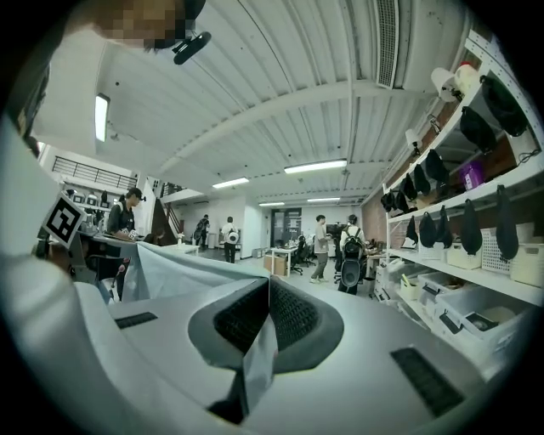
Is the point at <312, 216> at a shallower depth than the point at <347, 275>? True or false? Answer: False
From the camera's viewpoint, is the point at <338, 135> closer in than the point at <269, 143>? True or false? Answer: True
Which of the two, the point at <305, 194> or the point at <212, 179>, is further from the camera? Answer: The point at <305, 194>
